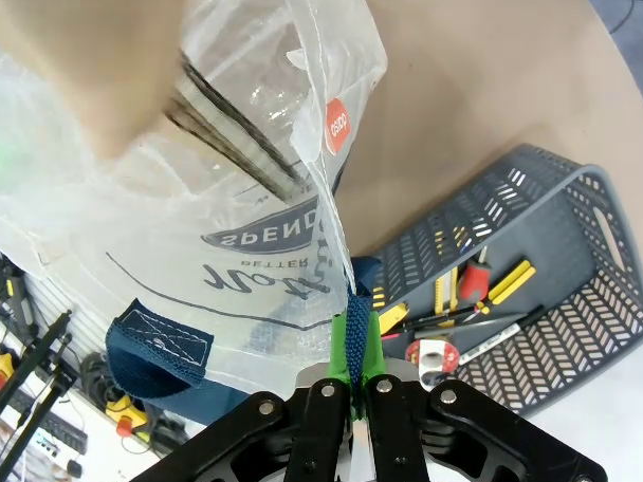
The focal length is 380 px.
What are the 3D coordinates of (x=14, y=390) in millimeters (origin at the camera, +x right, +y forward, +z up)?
(-620, 554, -297)

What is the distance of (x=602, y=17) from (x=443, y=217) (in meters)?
0.29

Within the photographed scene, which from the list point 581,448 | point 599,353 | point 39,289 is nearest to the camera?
point 599,353

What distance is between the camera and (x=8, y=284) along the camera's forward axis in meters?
0.66

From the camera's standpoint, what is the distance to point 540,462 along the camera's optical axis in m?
0.07

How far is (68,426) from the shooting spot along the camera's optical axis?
2.706ft

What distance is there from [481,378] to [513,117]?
0.33 m

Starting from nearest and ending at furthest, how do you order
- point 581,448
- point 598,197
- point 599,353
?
1. point 598,197
2. point 599,353
3. point 581,448

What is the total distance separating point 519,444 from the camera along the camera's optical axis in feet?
0.24

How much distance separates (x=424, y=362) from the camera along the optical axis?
1.556 feet

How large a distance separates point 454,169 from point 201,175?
0.864 feet

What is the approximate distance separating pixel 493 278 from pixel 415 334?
0.390ft

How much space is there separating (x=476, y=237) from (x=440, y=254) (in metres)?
0.04

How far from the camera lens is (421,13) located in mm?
311

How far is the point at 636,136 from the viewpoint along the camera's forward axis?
0.33 meters

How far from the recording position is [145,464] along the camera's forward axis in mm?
844

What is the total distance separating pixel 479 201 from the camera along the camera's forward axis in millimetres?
327

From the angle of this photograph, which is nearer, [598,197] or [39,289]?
[598,197]

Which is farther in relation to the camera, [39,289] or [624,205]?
[39,289]

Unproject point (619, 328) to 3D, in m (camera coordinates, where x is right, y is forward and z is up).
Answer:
(0.327, 0.324, -0.093)

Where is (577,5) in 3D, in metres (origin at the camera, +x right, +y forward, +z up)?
(0.266, 0.280, 0.246)

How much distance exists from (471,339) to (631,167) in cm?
30.6
